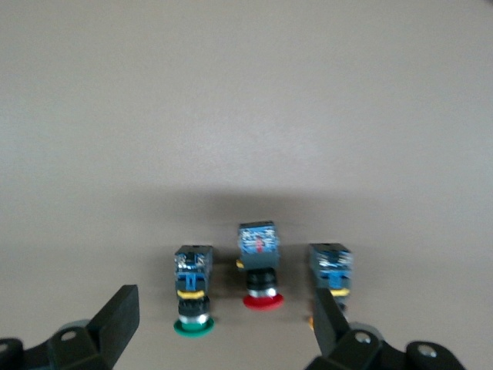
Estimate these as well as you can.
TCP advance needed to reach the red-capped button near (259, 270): 10.7 centimetres
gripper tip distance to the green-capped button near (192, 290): 11.2 centimetres
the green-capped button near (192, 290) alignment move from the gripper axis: 3.7 centimetres left / 4.4 centimetres down
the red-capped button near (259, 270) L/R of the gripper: right
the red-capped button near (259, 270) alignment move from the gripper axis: 2.2 centimetres right / 3.0 centimetres down
